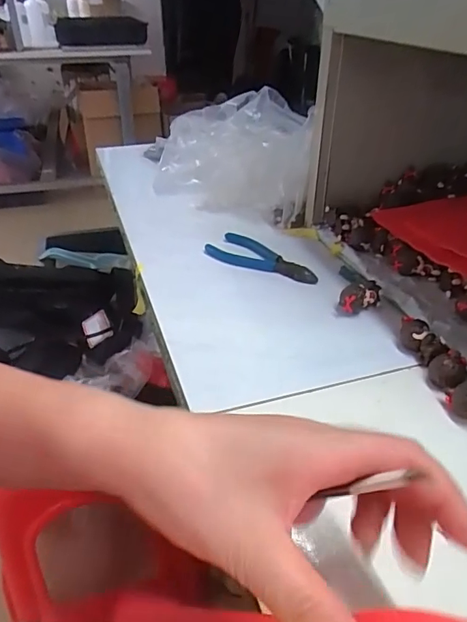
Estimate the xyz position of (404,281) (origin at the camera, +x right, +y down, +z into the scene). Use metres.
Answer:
(0.161, -0.027, 0.460)

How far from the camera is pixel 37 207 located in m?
2.683

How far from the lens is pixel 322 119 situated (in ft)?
1.709

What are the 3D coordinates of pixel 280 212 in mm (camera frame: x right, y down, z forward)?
(57, -119, 592)

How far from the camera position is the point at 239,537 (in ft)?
0.583

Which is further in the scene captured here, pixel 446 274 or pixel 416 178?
pixel 416 178

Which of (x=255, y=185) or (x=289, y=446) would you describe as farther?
(x=255, y=185)

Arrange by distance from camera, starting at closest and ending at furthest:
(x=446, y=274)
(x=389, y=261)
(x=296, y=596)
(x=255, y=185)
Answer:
(x=296, y=596) < (x=446, y=274) < (x=389, y=261) < (x=255, y=185)

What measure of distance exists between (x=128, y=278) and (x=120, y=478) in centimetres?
57.1

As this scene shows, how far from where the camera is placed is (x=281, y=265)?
1.639ft

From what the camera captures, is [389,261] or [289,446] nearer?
[289,446]

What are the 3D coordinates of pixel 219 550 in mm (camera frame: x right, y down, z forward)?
(-5, 88, 179)

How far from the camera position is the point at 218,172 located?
632 millimetres

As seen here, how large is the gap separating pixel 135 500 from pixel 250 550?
0.159ft

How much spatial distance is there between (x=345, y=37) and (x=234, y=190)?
238mm

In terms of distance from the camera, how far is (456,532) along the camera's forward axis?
7.63 inches

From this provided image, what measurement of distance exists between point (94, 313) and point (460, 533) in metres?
0.578

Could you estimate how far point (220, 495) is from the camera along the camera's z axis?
0.181 meters

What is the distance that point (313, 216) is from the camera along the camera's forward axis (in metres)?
0.574

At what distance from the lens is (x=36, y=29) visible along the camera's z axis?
2360mm

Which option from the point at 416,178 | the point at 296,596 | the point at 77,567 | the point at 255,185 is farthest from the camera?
the point at 77,567

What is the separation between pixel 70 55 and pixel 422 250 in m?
2.200
